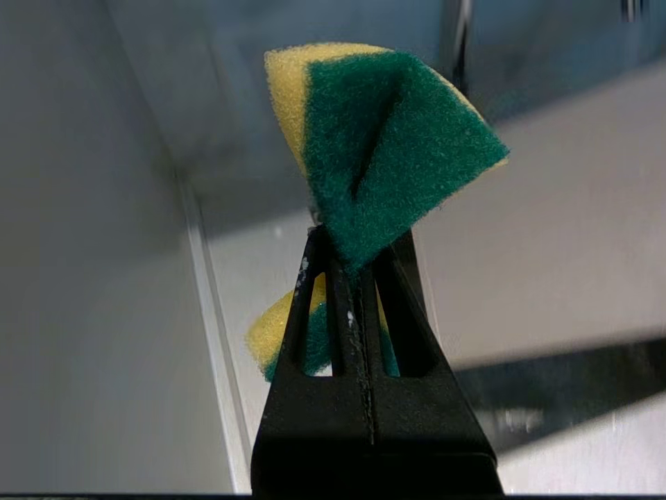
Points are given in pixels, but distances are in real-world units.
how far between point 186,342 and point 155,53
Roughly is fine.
312 mm
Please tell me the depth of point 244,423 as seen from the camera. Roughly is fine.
398 mm
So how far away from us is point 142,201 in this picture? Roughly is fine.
409 mm
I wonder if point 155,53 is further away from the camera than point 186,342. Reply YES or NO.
YES
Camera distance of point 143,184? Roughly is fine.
428 mm
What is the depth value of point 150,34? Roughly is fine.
463 mm
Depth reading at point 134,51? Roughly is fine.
470 mm
